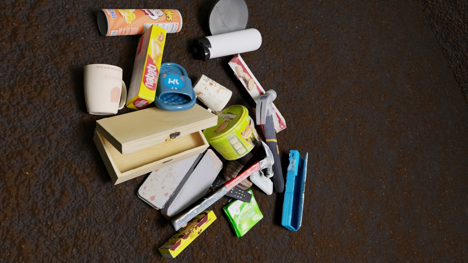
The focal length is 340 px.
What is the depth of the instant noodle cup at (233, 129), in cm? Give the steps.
Edge pixels: (210, 144), (251, 117)
Actual span ≈ 13.6 cm
Span in pixels = √((251 − 210)² + (144 − 117)²) = 49 px
Distance from the camera = focal length × actual span ÷ span in pixels = 340 × 13.6 ÷ 49 = 94.4 cm
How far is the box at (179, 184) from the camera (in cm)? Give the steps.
Edge pixels: (146, 203), (217, 155)
Actual span ≈ 21.8 cm
Span in pixels = √((217 − 146)² + (203 − 155)²) = 86 px
Distance from the camera = focal length × actual span ÷ span in pixels = 340 × 21.8 ÷ 86 = 86.2 cm
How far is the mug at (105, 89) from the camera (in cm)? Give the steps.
Edge pixels: (105, 64), (105, 115)
Actual span ≈ 11.8 cm
Span in pixels = 115 − 64 = 51 px
Distance from the camera = focal length × actual span ÷ span in pixels = 340 × 11.8 ÷ 51 = 78.7 cm
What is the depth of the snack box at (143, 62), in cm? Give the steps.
Edge pixels: (154, 24), (138, 109)
Actual span ≈ 21.5 cm
Span in pixels = √((154 − 138)² + (109 − 24)²) = 86 px
Distance from the camera = focal length × actual span ÷ span in pixels = 340 × 21.5 ÷ 86 = 85.0 cm
